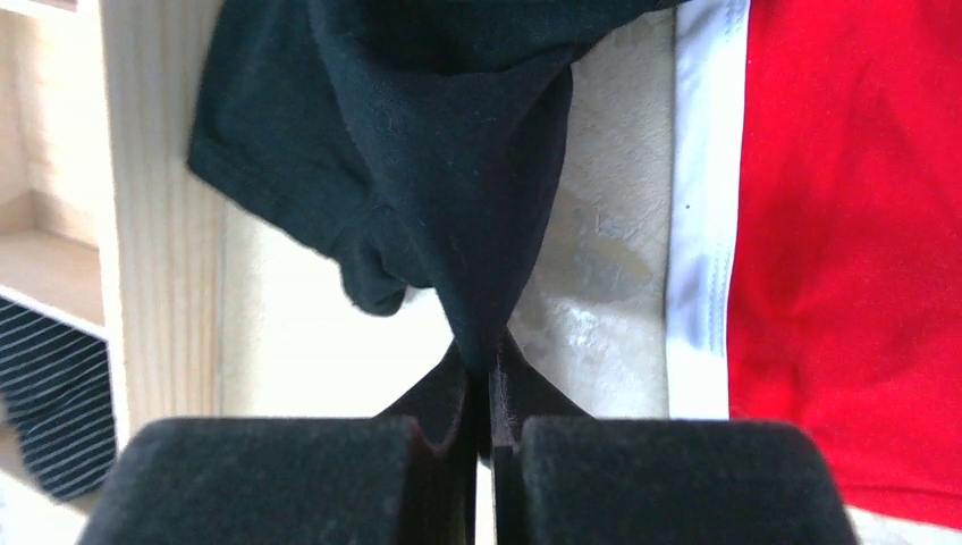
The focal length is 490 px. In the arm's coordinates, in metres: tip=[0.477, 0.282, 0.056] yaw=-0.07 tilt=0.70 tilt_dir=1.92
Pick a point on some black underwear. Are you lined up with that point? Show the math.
Black underwear: pixel (420, 136)
Where the gripper would land if it went straight down: (516, 298)
Error right in the image ≈ -0.008 m
Error up in the image ≈ 0.056 m
Image right, in the arm's axes = (cos(yaw), sin(yaw)) = (cos(-0.07), sin(-0.07)) = (0.998, -0.070)
Image up, in the arm's axes = (-sin(yaw), cos(yaw)) = (0.070, 0.998)
Move = error right * image right + error up * image up = -0.008 * (0.998, -0.070) + 0.056 * (0.070, 0.998) = (-0.004, 0.056) m
Goal = tip + move = (0.477, 0.282) + (-0.004, 0.056) = (0.473, 0.338) m
Length of the move = sqrt((-0.004)^2 + 0.056^2) = 0.056 m
Lined up (within 0.02 m)? 0.056 >= 0.02, so no
